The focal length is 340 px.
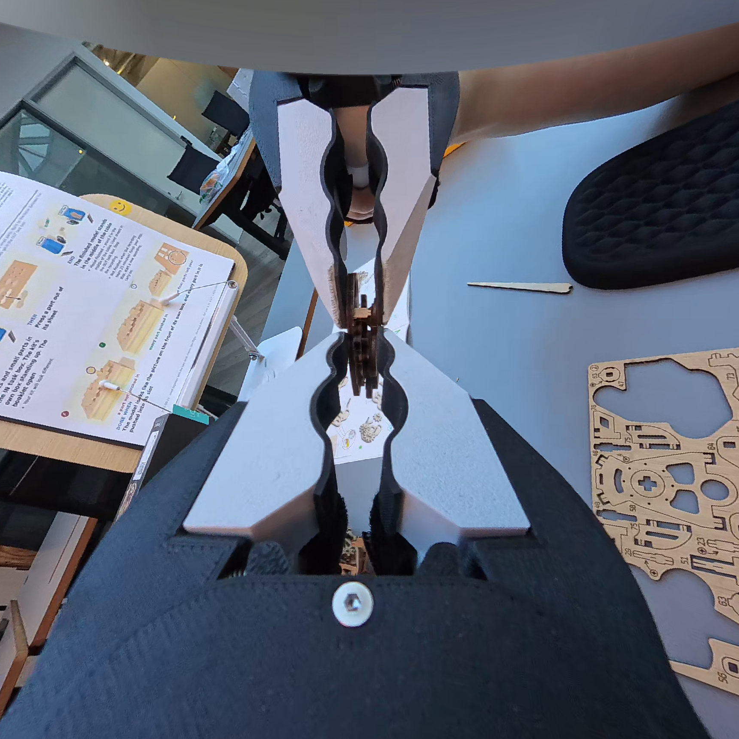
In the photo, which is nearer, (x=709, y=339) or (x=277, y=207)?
(x=709, y=339)

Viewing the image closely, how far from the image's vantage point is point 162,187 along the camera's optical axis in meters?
4.239

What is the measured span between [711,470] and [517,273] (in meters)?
0.206

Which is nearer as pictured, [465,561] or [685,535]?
[465,561]

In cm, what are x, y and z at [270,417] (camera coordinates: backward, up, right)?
(-8.9, -1.2, -2.6)

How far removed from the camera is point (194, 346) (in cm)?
44.9

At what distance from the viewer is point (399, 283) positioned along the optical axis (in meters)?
0.146

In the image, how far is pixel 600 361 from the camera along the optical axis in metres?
0.247

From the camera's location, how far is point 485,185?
41.2 cm

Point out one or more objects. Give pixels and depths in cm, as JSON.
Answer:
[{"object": "bench", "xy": [508, 354], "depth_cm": 29.9}, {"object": "thin wooden stick", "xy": [520, 287], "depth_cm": 31.6}, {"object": "wooden sheet", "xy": [686, 509], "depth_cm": 18.9}]

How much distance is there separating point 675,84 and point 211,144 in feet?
19.849

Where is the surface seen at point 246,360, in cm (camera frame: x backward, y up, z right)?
(-271.6, 7.4, -97.8)

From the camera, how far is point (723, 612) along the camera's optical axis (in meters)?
0.166

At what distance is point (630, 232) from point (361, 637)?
0.310 metres

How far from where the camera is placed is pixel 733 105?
23.6cm

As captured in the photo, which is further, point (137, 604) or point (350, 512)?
point (350, 512)

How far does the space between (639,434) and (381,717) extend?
0.238 metres

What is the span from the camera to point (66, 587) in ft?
3.941
